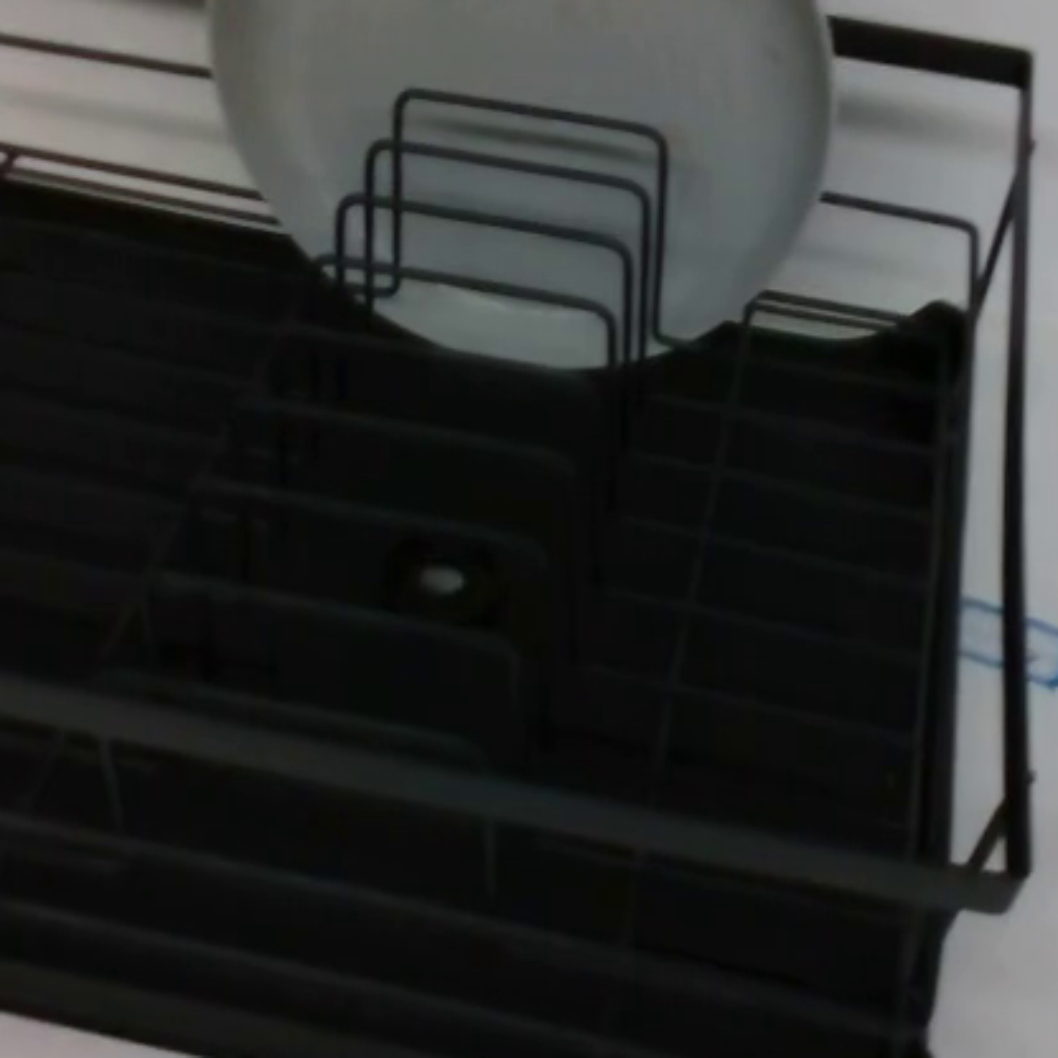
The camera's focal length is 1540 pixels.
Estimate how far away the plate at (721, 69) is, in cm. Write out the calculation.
Physical size ~ 17.4 cm
Edges: (255, 179), (820, 179)
Apparent size = 820 - 255 = 565 px
Distance = focal length * physical size / apparent size = 1540 * 17.4 / 565 = 47.4 cm
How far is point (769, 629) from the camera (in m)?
0.42
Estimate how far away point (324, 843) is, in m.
0.37
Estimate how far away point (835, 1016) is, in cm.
34.3
